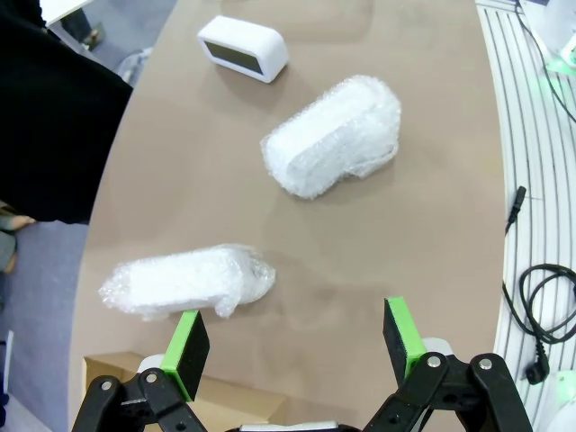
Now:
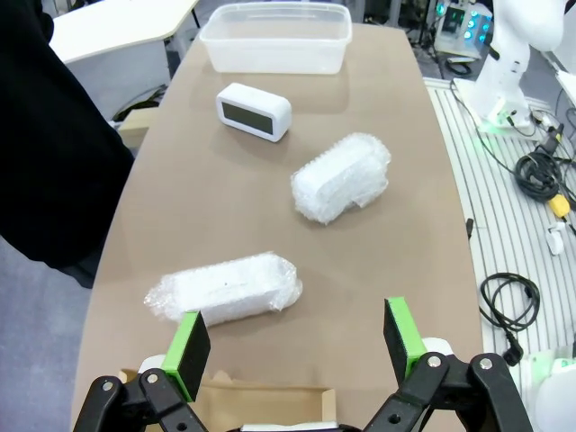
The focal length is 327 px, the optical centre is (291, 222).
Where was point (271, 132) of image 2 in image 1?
[261, 72]
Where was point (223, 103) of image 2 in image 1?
[206, 42]
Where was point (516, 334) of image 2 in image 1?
[548, 346]
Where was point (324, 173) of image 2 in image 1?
[301, 138]
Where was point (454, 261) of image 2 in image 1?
[478, 261]
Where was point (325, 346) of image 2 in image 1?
[293, 349]
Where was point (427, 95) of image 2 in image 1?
[477, 21]
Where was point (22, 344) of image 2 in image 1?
[74, 274]
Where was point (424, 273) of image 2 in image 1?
[434, 274]
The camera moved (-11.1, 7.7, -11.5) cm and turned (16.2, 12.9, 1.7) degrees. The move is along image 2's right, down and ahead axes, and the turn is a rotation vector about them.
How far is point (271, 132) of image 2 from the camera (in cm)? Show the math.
Match in image 1: (261, 72)
Lens distortion: too large to triangulate
Estimated depth: about 56.4 cm
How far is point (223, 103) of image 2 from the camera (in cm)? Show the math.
Match in image 1: (206, 42)
Lens distortion: too large to triangulate
Estimated depth: about 56.0 cm
